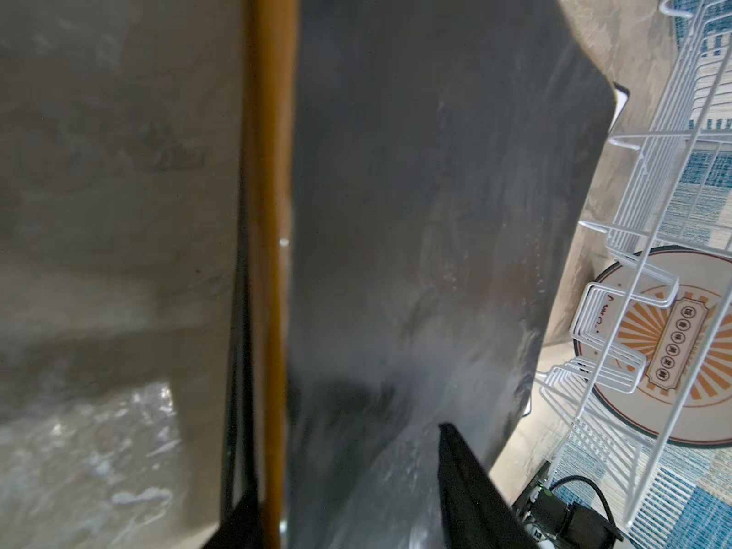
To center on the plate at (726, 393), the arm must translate right.
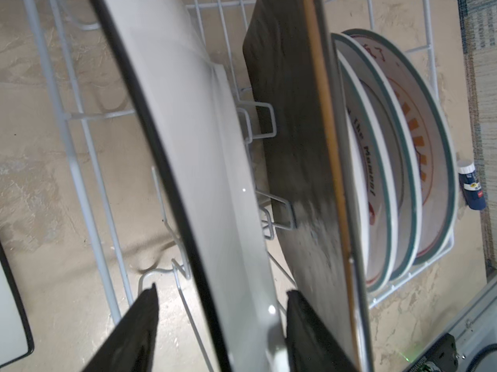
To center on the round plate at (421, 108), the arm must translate right.
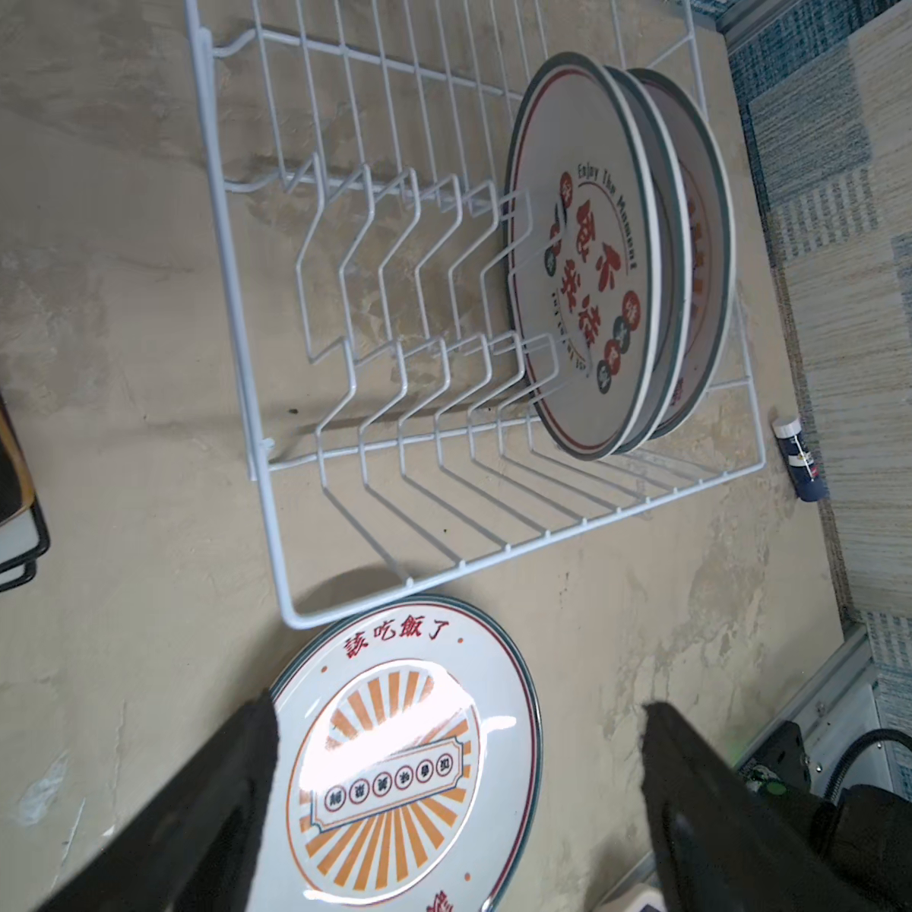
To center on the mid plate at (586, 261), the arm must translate right.
